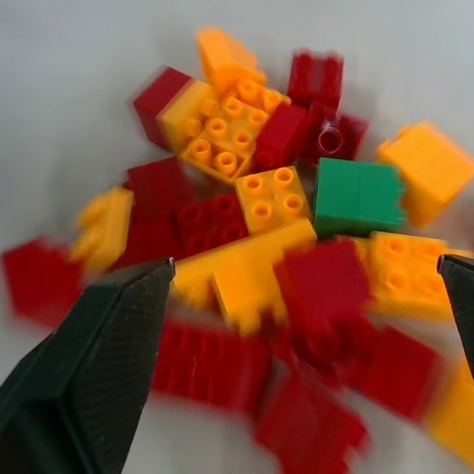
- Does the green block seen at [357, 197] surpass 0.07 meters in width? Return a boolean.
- False
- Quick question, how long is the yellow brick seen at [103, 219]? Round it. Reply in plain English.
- Looks like 0.03 meters.
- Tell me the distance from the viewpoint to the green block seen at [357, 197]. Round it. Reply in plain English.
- Depth: 0.16 meters.
